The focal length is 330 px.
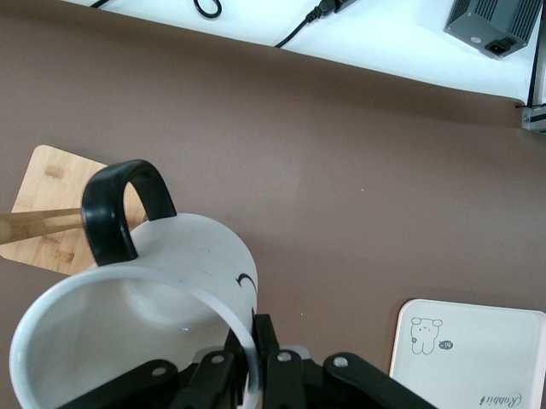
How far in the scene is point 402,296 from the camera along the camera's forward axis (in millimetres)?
552

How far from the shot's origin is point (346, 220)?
0.530 meters

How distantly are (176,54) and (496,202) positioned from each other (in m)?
0.585

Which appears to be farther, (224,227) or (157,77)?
(157,77)

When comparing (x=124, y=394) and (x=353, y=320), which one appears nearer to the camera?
(x=124, y=394)

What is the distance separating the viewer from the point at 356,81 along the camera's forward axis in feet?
1.731

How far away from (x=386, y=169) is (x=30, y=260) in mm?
538

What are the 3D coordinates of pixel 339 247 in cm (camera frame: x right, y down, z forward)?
(10.3, 6.3, 52.9)

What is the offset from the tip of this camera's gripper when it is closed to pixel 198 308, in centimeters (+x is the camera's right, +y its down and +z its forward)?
(-3.8, 0.0, 4.1)

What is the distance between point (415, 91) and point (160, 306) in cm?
52.6

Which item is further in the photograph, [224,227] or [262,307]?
[262,307]

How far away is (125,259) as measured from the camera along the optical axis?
0.119 meters

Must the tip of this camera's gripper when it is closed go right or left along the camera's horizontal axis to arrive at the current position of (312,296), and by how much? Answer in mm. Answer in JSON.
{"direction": "right", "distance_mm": 69}

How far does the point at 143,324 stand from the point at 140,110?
365mm

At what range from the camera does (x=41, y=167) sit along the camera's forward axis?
0.439 m

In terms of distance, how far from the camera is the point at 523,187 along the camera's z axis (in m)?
0.590

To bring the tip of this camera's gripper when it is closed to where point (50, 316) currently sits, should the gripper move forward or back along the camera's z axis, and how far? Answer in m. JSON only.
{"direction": "back", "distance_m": 0.033}

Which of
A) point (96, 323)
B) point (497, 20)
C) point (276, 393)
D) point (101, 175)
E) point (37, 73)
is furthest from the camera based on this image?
point (497, 20)

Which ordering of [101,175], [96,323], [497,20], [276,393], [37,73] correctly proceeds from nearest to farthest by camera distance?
[276,393], [101,175], [96,323], [37,73], [497,20]

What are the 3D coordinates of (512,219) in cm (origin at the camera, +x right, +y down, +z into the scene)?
(42.4, 2.0, 58.8)

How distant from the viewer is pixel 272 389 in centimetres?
9.3

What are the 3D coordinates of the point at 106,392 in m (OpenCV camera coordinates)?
(-0.051, 0.055, 0.098)

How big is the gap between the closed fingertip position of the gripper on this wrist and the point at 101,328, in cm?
7.7

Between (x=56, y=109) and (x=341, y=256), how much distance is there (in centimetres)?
46.5

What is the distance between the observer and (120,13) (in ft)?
1.550

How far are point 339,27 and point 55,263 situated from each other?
55.1cm

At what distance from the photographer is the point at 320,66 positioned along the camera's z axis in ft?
1.694
